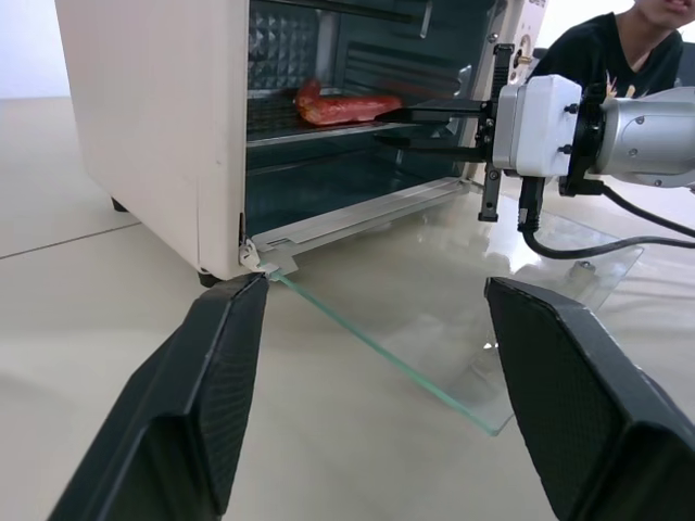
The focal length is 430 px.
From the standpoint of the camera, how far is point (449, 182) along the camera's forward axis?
1.239 feet

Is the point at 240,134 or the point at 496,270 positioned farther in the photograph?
the point at 496,270

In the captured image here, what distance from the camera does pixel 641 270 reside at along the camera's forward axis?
33.6 centimetres

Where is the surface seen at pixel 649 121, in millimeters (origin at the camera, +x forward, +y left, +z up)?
(228, -163, 76)

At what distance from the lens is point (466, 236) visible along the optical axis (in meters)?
0.363

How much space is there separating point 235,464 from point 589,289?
0.304 meters

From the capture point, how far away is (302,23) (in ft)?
1.415

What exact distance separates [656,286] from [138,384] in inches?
14.61

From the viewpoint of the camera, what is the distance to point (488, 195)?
0.926ft

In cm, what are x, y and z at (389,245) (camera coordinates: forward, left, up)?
(33.2, -3.2, 1.2)

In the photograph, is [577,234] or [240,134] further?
[577,234]

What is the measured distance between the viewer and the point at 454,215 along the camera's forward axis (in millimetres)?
399

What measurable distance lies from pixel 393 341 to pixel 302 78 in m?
0.328

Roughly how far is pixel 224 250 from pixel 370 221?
0.099 m

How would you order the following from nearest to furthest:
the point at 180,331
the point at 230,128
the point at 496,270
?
the point at 180,331
the point at 230,128
the point at 496,270

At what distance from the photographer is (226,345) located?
0.226 ft

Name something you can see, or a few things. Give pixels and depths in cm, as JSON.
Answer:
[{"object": "door", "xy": [455, 326], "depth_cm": 25.2}]

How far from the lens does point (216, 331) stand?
0.069 meters
